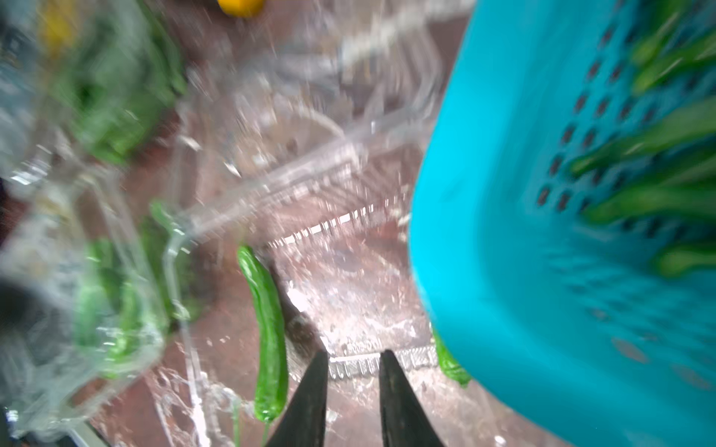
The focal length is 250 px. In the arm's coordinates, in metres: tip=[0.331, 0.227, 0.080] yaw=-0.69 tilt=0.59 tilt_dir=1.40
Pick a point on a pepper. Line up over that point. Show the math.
Pepper: at (272, 382)
Going straight down, the gripper lands at: (386, 309)
Gap right in the picture ≈ -0.067 m
Gap up in the picture ≈ -0.043 m
Picture right, in the arm's axes = (cos(yaw), sin(yaw)) = (cos(-0.69), sin(-0.69)) = (0.771, -0.637)
Picture up, in the arm's axes = (-sin(yaw), cos(yaw)) = (0.637, 0.771)
Move = gap right * picture right + gap up * picture up = -0.067 * (0.771, -0.637) + (-0.043) * (0.637, 0.771) = (-0.079, 0.010) m
Target = tip + move = (0.331, 0.227) + (-0.079, 0.010) = (0.252, 0.237) m
Length of the move = sqrt((-0.079)^2 + 0.010^2) = 0.080 m
Lined up before the move (within 0.02 m)? 0.080 >= 0.02, so no
